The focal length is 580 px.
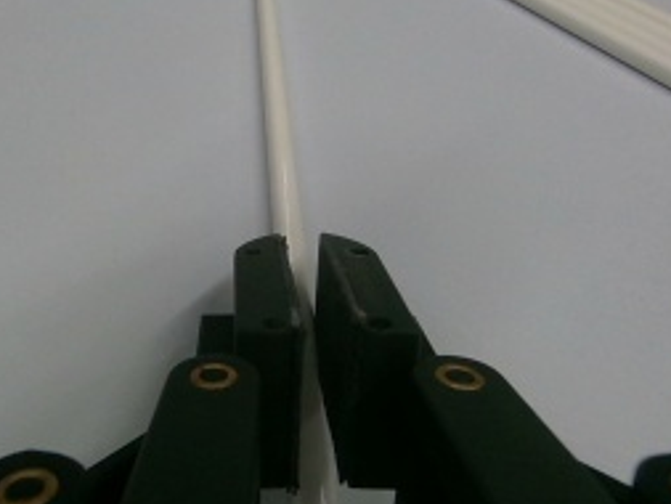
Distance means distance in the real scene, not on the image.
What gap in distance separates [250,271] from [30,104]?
0.09 meters

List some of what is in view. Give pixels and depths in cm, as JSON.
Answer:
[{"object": "chopstick", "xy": [271, 88], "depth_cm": 14.6}]

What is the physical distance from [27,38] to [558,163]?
0.14m

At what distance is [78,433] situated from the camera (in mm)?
96

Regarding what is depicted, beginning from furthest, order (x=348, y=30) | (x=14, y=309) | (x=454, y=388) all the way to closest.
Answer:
(x=348, y=30) → (x=14, y=309) → (x=454, y=388)

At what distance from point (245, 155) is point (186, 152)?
0.54 inches

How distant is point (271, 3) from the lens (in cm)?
16.3

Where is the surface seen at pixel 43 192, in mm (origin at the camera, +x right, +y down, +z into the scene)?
(-65, -13, 120)

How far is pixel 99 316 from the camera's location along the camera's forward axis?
0.354 ft

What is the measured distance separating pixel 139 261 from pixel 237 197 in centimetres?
2.6

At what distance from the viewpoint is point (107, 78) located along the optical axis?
0.14 m

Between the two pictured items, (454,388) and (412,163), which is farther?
(412,163)

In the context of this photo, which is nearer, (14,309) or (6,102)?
(14,309)

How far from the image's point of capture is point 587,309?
0.420 feet

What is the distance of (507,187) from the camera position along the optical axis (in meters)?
0.14

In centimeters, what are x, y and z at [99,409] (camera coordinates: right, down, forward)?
(-4.3, 2.9, 9.9)

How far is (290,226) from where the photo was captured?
12.4 centimetres

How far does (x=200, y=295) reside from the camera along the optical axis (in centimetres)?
11.4
